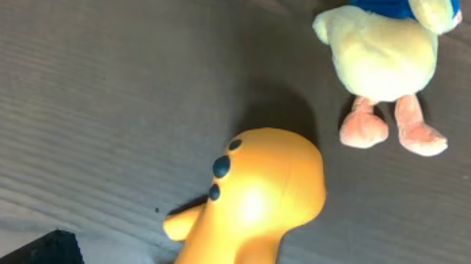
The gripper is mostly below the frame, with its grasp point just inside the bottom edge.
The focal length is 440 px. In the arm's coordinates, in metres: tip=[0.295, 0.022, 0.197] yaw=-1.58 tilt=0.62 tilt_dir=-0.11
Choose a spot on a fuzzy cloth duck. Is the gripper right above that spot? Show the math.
Fuzzy cloth duck: pixel (380, 31)
Where the gripper would land: (261, 205)
Gap right in the picture ~ 0.066 m
Gap up in the picture ~ 0.099 m
Picture right, in the arm's axes = (cos(yaw), sin(yaw)) = (cos(-1.58), sin(-1.58)) = (-0.009, -1.000)
Picture up, in the arm's axes = (-sin(yaw), cos(yaw)) = (1.000, -0.009)
Move = gap right * picture right + gap up * picture up = 0.066 * (-0.009, -1.000) + 0.099 * (1.000, -0.009) = (0.098, -0.067) m
Goal = tip + move = (0.295, 0.022) + (0.098, -0.067) = (0.393, -0.045) m
Distance to move = sqrt(0.098**2 + (-0.067)**2) = 0.119 m
Lined up (within 0.02 m)? 0.119 >= 0.02, so no
